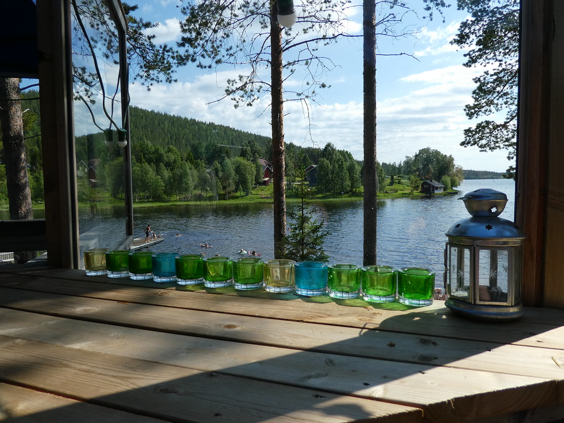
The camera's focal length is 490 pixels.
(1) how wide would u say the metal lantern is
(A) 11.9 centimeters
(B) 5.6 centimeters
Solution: (A) 11.9 centimeters
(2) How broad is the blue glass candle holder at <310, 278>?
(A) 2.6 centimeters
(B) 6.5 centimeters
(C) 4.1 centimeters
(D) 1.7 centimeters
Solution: (B) 6.5 centimeters
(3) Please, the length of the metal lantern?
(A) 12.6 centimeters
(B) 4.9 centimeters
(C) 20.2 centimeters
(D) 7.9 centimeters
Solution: (C) 20.2 centimeters
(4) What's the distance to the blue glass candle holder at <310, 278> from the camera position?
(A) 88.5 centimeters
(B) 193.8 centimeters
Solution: (A) 88.5 centimeters
